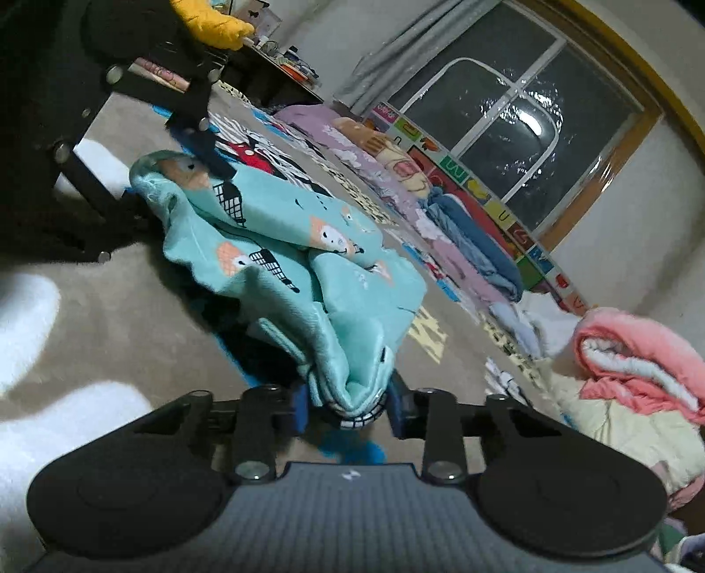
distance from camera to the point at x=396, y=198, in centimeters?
Its depth is about 130.5 centimeters.
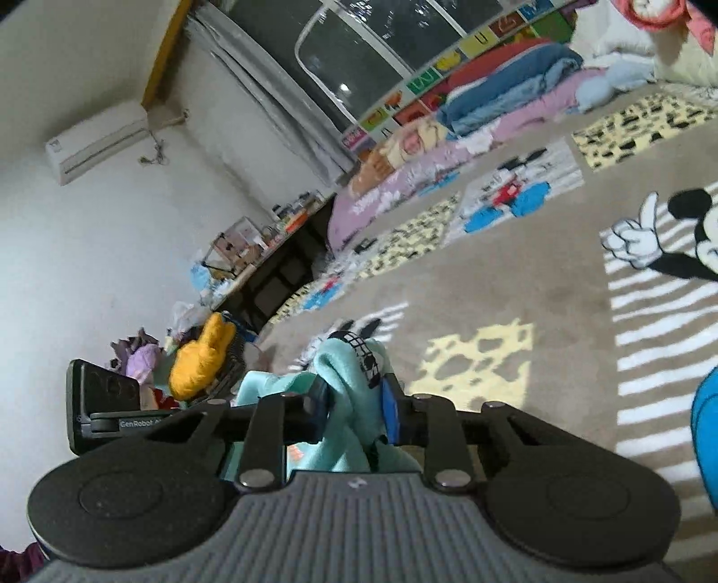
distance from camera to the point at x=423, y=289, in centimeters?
Its depth is about 52.5 centimeters.
